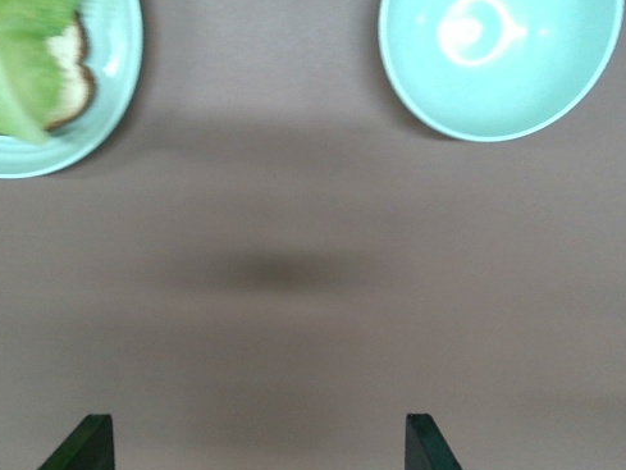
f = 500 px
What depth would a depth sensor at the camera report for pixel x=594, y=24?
0.295 metres
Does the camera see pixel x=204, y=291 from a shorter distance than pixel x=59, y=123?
No
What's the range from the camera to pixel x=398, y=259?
0.382 metres
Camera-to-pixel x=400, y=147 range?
0.356 metres
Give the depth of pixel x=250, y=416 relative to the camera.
0.423 metres
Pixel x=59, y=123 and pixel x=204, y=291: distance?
0.159 metres
